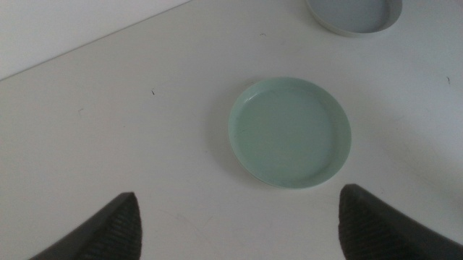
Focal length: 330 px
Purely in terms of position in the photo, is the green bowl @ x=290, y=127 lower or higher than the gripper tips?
higher
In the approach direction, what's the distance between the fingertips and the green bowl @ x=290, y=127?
about 39.3 centimetres
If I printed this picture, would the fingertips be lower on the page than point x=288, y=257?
no
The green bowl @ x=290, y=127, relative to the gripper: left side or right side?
right
